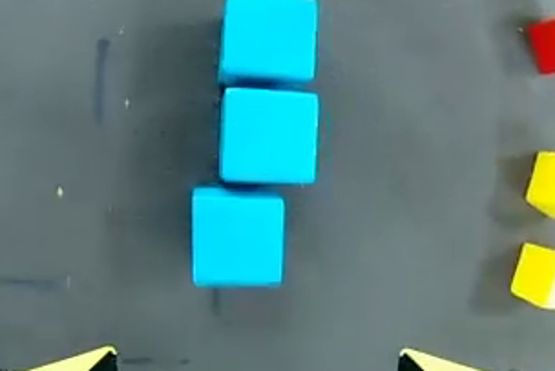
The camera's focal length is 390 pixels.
the blue cube seen at (x=236, y=225) width (real): 1.2 inches
camera-to-blue cube seen at (x=236, y=225) distance: 4.9 inches
